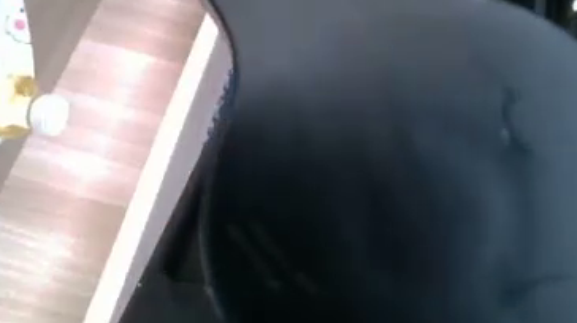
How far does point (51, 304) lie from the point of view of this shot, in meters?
0.706 meters.
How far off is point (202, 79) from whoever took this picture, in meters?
0.737 meters.
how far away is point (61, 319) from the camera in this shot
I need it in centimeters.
70.1 centimeters.
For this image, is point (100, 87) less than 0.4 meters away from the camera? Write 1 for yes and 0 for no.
0
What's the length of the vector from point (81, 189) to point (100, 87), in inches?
7.2 inches.
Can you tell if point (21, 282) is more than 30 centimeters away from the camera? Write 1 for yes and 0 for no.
1
